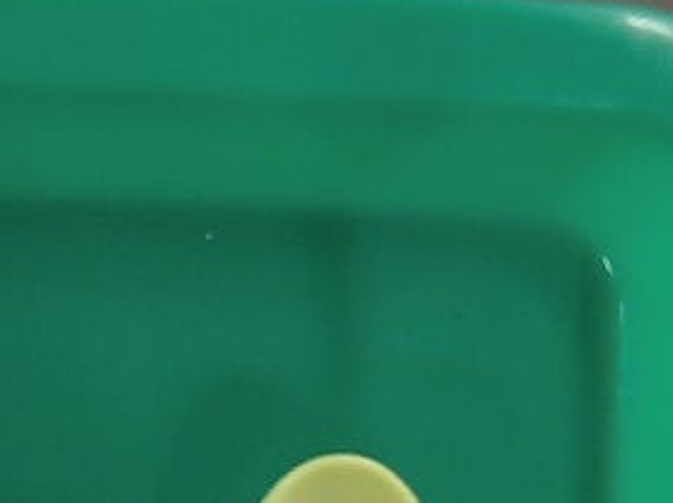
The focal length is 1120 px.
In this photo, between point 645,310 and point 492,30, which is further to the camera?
point 645,310

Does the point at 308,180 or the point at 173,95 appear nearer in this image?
the point at 173,95

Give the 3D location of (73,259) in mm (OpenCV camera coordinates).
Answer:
(-39, 1, 167)

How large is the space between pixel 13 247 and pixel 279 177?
42mm

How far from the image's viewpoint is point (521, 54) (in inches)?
5.69

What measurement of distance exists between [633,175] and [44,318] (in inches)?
3.45

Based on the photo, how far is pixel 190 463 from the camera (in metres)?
0.17

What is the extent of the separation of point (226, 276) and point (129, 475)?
0.03m

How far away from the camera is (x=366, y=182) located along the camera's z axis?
165mm

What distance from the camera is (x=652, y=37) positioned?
149 mm

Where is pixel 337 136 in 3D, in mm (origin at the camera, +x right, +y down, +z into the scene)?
(0, -15, 152)

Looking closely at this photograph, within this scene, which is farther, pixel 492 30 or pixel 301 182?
pixel 301 182

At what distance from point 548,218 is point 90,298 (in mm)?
70

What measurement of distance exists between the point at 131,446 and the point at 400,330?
4.4cm

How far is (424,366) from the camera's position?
0.17 meters

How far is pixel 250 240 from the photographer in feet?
0.56

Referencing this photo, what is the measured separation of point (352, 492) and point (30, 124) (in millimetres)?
66

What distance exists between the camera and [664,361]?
171 millimetres

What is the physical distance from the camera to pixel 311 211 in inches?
6.70

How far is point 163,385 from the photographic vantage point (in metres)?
0.17

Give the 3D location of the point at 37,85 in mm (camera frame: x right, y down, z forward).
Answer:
(-37, -20, 138)
